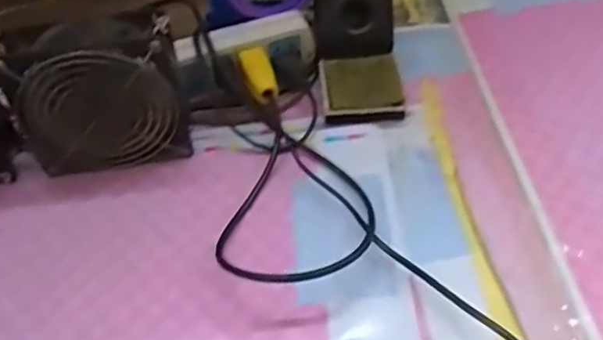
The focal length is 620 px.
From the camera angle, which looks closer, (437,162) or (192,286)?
(192,286)

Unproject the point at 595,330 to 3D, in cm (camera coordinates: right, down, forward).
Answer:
(18.7, 10.2, 39.1)

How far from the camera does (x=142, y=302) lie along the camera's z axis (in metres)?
0.428

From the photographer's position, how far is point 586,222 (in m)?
0.445

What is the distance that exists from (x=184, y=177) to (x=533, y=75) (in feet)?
1.059

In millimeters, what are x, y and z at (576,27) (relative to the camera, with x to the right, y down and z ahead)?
(270, -139, 590)

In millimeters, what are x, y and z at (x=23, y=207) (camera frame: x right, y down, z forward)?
(-215, 28, 492)

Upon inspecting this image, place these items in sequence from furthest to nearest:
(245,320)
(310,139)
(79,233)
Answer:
(310,139)
(79,233)
(245,320)

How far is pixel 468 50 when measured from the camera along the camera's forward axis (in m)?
0.588

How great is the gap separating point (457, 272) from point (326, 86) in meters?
0.204

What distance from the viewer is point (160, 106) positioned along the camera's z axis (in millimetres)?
469

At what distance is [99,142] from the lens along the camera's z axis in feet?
1.582

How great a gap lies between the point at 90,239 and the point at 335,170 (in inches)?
7.46

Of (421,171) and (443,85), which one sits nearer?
(421,171)

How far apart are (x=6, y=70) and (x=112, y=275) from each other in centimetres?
16.1

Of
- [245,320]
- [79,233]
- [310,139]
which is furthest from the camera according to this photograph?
[310,139]

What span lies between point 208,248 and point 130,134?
0.111m

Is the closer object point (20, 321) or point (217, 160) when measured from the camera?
point (20, 321)

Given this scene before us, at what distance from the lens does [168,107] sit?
0.472m

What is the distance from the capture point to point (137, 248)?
45.6 centimetres

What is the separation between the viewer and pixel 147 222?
0.471m

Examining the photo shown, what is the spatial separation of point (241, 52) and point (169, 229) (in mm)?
168

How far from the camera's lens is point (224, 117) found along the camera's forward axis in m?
0.534
